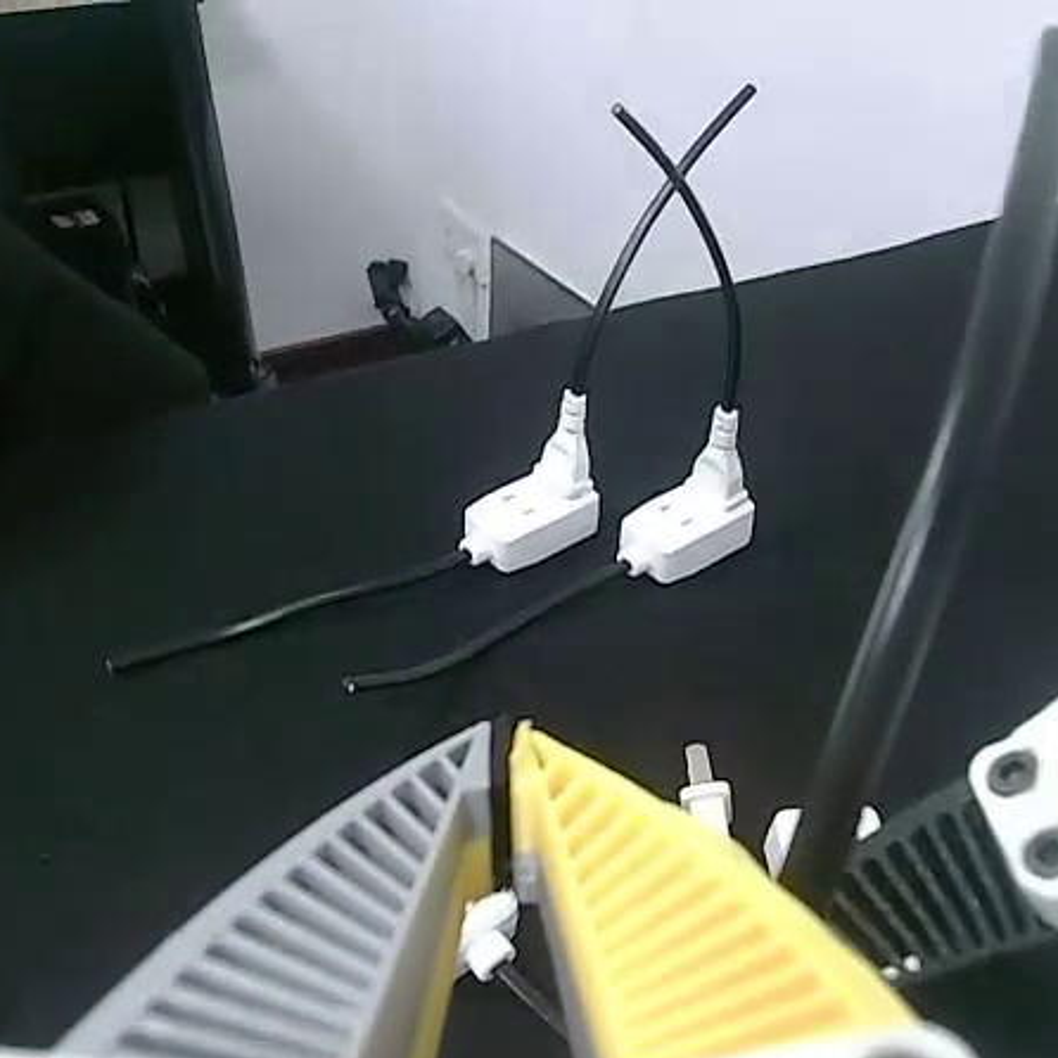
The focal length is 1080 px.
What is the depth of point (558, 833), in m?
0.103
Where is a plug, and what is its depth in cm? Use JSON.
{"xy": [689, 527], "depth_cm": 40.2}
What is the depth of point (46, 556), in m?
0.406
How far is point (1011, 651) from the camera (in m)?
0.378
